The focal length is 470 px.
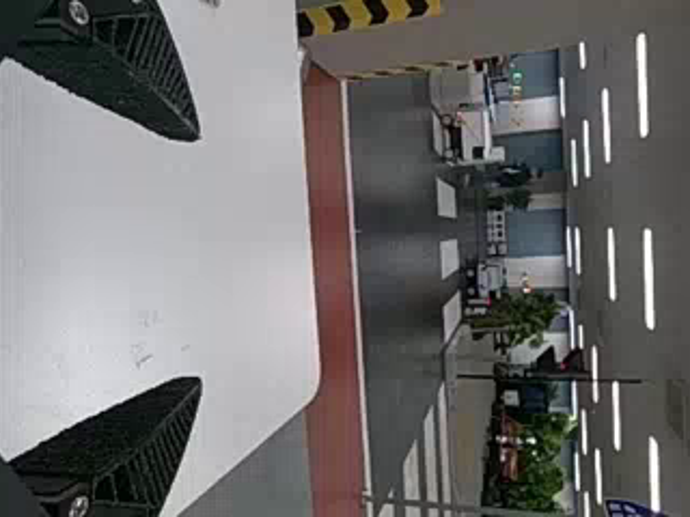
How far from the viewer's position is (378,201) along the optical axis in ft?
12.866

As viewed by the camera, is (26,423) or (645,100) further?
(645,100)

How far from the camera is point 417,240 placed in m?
5.262

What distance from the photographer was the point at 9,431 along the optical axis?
0.937 ft

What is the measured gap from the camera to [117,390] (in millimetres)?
355

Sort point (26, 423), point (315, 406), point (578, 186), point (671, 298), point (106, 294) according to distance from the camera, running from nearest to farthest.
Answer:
1. point (26, 423)
2. point (106, 294)
3. point (315, 406)
4. point (671, 298)
5. point (578, 186)

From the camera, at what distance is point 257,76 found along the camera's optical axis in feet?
1.805

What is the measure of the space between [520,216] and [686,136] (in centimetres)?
596.6

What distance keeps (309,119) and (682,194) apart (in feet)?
12.961

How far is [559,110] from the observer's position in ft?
30.577

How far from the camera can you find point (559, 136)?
939.4cm

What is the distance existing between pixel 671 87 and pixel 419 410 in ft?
14.147

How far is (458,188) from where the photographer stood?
29.131 ft

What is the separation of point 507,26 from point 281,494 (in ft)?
8.288

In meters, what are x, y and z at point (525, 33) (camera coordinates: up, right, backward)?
(1.190, 0.949, -2.377)

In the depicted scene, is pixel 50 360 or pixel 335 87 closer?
pixel 50 360

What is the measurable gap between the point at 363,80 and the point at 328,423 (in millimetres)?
2570

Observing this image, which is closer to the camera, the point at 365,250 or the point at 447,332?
the point at 365,250

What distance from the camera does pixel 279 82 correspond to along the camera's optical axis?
594 mm

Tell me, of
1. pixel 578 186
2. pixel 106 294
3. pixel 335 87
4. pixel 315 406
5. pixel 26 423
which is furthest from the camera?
pixel 578 186

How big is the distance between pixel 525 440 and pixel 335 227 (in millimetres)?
8449

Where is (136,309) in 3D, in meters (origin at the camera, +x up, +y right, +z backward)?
(-0.039, -0.160, -0.376)

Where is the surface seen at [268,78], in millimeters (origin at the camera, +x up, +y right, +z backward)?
(216, -91, -570)
